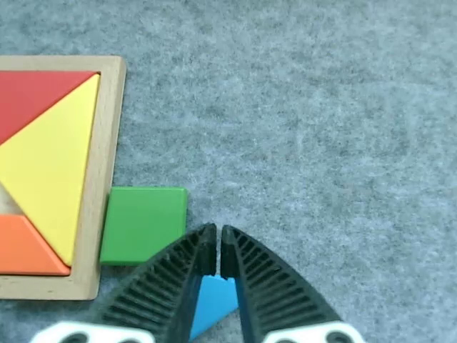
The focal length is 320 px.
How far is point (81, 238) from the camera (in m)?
0.143
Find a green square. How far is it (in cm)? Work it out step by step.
Location: (145, 219)
Edge pixels: (105, 225), (185, 227)
Apparent size = sqrt((185 - 105)^2 + (227 - 225)^2) = 80 px
Real size ≈ 3.6 cm
Depth = focal length * real size / apparent size = 320 * 3.6 / 80 = 14.4 cm
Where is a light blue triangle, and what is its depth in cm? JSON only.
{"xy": [218, 300], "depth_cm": 13.6}
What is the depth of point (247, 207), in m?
0.156
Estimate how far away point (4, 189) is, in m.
0.149
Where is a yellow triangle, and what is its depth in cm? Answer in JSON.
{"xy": [43, 158], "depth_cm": 15.2}
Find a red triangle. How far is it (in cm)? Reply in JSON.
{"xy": [29, 93], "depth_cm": 16.3}
